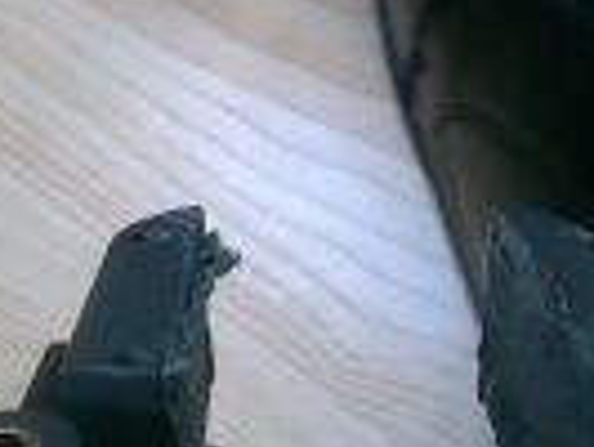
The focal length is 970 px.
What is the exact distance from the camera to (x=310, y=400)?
212 mm

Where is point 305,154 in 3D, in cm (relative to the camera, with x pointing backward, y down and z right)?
(-24.2, -1.7, 0.2)

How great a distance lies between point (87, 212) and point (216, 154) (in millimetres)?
38

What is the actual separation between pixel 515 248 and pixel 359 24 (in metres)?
0.171

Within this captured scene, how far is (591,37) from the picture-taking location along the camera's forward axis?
15.4cm

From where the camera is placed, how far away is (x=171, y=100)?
0.264 meters

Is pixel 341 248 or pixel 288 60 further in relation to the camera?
pixel 288 60

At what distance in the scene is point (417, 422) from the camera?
0.202 m

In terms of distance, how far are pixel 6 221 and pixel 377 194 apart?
10.4 cm

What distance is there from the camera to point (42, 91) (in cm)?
28.2

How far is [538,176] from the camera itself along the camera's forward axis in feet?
0.507

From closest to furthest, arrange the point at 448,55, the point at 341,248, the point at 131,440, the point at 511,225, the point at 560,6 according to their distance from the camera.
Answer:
1. the point at 131,440
2. the point at 511,225
3. the point at 560,6
4. the point at 448,55
5. the point at 341,248

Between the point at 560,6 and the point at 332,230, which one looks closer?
the point at 560,6

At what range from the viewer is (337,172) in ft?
0.777

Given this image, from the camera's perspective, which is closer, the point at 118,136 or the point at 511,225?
the point at 511,225

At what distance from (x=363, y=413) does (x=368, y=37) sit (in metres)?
0.100

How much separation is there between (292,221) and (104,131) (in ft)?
0.216

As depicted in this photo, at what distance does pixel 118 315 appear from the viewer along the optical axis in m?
0.081

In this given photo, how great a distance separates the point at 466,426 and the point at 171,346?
0.133 meters

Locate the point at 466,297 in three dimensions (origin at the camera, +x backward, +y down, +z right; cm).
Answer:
(-21.1, 1.6, 3.7)

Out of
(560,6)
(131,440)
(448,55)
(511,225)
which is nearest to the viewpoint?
(131,440)

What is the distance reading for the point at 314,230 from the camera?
9.10 inches

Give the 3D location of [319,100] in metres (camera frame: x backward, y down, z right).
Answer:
(-0.249, -0.031, 0.006)
